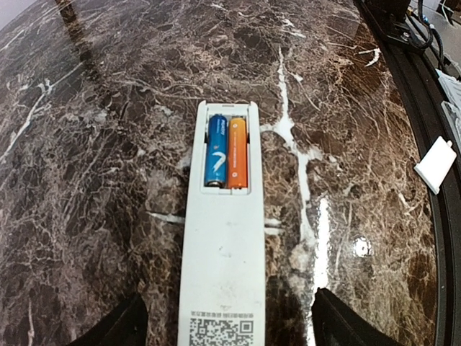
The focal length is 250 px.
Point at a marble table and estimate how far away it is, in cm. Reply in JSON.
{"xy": [86, 180], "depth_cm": 14.1}
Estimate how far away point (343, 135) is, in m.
0.156
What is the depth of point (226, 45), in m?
0.207
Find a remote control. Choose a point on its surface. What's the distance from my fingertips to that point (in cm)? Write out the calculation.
Where the fingertips would meet: at (230, 304), depth ≈ 9.2 cm
Remote control: at (220, 252), depth ≈ 10.0 cm
Ahead = object depth − fingertip depth = 10.0 − 9.2 = 0.8 cm
Right of the fingertips ≈ -0.4 cm
Down from the fingertips ≈ -2.1 cm
Straight-line distance = √(ahead² + right² + down²) = √(0.8² + (-0.4)² + (-2.1)²) = 2.3 cm
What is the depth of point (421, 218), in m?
0.125
